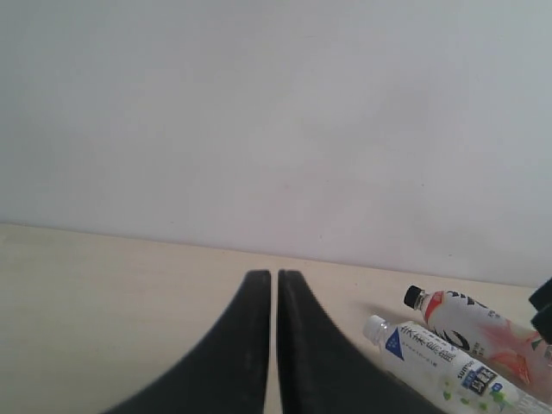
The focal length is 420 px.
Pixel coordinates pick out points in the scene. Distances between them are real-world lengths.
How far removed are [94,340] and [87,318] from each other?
1.54 inches

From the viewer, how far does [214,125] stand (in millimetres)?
638

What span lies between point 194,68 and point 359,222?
1.202ft

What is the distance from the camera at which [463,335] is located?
54.1 centimetres

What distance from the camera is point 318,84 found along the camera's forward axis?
633 mm

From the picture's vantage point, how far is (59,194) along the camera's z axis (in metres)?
0.648

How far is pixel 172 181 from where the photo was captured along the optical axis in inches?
26.03

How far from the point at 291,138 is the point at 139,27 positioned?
0.868ft

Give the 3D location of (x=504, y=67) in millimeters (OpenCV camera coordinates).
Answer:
(352, -184, 657)

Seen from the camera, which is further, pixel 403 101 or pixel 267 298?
pixel 403 101

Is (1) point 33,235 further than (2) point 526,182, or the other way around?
(2) point 526,182

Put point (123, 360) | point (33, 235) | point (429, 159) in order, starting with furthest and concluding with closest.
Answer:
point (429, 159)
point (33, 235)
point (123, 360)

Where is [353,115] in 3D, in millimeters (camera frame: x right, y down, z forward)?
(122, -112, 656)

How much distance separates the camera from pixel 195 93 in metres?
0.617

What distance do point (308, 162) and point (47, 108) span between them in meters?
0.387

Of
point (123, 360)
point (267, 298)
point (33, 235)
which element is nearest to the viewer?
point (267, 298)

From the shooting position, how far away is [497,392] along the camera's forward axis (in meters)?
0.370

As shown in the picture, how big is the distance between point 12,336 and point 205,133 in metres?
0.351

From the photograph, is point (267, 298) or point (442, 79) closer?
point (267, 298)

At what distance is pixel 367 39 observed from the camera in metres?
0.618

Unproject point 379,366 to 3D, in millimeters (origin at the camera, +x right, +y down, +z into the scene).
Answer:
(122, 208, 496)

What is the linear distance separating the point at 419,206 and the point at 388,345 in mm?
312

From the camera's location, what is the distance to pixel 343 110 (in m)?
0.652
